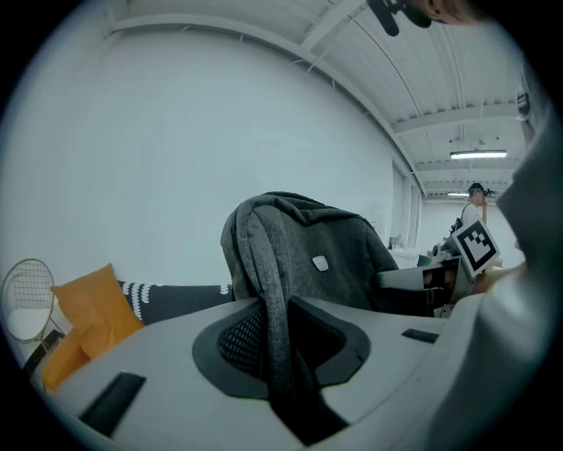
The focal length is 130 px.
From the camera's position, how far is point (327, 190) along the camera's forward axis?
1111mm

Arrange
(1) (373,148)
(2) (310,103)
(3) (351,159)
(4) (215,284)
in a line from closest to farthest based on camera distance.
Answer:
(4) (215,284), (2) (310,103), (3) (351,159), (1) (373,148)

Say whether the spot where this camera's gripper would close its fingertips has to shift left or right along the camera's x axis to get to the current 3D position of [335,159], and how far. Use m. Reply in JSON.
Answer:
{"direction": "right", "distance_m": 0.509}

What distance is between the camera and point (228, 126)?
2.275ft

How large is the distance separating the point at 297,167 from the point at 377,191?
1.354 m

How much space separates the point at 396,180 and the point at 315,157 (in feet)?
7.893

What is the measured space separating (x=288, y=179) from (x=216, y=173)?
488mm

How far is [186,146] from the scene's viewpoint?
59.2 centimetres

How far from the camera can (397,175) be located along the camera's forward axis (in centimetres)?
218.9

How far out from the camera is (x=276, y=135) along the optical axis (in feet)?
2.792

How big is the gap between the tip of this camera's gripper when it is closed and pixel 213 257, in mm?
754

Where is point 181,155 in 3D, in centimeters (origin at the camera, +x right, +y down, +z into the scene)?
(-56.1, -39.5, 58.8)

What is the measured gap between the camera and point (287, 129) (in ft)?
2.907

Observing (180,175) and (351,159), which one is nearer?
(180,175)

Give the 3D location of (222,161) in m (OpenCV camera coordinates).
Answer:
(-0.355, -0.383, 0.707)

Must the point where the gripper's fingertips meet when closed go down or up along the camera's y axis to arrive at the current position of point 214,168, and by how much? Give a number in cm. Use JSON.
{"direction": "up", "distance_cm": 38.7}

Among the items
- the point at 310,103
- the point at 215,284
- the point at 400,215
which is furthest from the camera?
the point at 400,215

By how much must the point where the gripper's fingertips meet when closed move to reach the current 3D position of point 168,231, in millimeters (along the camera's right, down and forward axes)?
(-627, -24, 486)

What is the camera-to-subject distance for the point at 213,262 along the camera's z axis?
2.383ft

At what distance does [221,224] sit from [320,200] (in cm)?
79.0

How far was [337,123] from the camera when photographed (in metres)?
1.142

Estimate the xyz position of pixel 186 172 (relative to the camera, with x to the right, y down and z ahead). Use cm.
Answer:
(-52.7, -29.9, 61.7)

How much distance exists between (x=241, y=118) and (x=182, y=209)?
2.267 feet

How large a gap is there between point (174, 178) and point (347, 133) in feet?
5.411

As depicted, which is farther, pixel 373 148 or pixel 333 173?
pixel 373 148

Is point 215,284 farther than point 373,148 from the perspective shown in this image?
No

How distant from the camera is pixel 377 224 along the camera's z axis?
1159 mm
